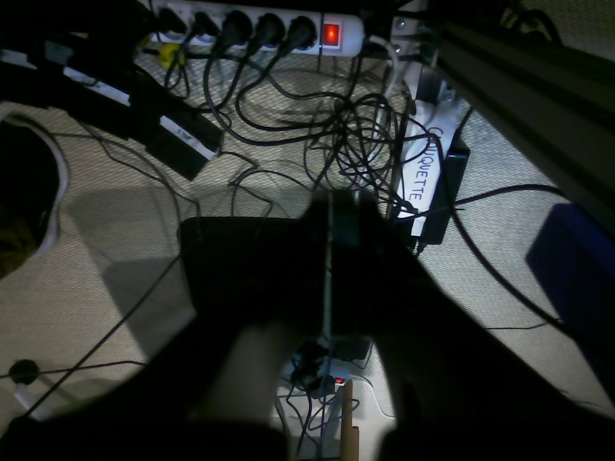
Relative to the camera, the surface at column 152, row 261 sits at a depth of 70.9 centimetres.
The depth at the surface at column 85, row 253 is 71.9 centimetres.
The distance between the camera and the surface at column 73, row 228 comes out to 68.5 centimetres.
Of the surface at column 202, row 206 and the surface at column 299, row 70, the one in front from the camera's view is the surface at column 299, row 70.
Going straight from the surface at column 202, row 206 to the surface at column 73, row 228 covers 25.6 centimetres.
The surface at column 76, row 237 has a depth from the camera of 69.8 centimetres.
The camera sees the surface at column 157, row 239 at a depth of 67.8 centimetres.
